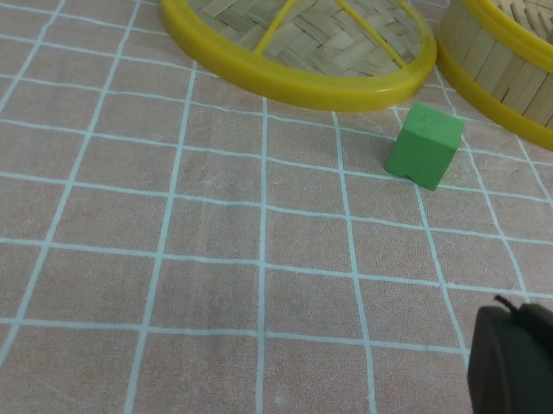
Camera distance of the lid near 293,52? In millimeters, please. 362
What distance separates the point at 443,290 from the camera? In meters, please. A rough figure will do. 0.27
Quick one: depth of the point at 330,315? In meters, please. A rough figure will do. 0.24
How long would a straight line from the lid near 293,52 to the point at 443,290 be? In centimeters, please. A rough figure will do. 19
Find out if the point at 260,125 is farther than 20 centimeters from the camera Yes
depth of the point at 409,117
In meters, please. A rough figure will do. 0.31
